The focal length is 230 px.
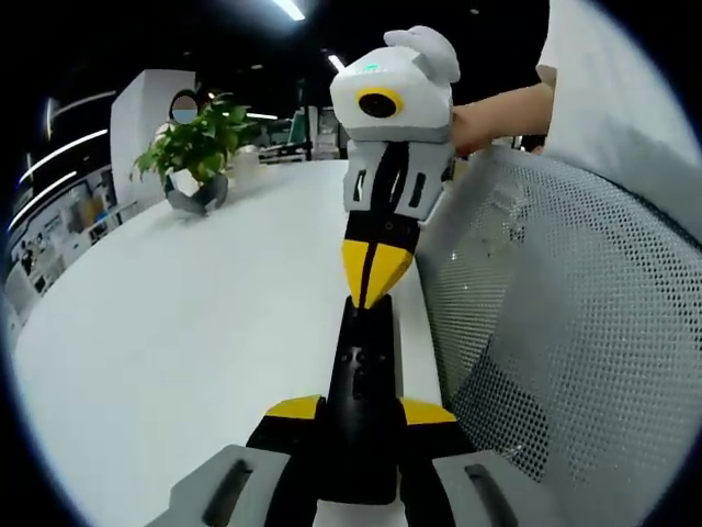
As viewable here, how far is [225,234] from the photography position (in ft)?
1.126

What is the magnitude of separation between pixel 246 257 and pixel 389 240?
20.6cm

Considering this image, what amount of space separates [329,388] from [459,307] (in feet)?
0.420

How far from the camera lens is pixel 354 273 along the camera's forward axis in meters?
0.171

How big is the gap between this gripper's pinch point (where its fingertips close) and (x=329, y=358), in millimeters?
39

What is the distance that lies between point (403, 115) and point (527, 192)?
0.123 metres

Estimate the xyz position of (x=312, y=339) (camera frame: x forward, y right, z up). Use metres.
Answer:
(0.171, -0.038, -0.043)

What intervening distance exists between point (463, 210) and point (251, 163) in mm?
574

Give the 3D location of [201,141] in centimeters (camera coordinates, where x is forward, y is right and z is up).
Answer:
(38.8, -39.9, 35.1)

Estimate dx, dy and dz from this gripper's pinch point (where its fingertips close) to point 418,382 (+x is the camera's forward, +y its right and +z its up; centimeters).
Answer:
(1.6, 3.9, -1.5)

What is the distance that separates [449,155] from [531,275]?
0.104 metres

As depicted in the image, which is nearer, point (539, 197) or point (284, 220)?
point (539, 197)

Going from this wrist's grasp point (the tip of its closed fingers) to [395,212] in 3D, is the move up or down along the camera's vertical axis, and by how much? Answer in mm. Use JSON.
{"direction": "up", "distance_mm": 100}

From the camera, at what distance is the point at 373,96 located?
0.360 feet

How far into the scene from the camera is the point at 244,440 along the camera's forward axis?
10.0 centimetres

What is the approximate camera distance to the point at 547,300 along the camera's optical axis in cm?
11.7

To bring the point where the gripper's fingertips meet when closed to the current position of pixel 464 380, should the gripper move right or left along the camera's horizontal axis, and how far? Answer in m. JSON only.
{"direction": "right", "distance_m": 0.081}

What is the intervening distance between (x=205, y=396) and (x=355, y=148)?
22.0 centimetres

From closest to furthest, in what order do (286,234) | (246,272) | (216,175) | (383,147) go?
(383,147) < (246,272) < (286,234) < (216,175)

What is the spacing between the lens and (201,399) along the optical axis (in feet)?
0.383

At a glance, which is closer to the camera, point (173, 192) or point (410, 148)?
point (410, 148)

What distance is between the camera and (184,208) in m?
0.382

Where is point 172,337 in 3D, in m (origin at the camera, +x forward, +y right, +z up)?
(0.157, -0.176, -0.050)

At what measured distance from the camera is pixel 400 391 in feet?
0.444

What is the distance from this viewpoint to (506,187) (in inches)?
6.85

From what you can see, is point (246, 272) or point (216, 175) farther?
point (216, 175)

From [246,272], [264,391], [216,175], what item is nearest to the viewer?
[264,391]
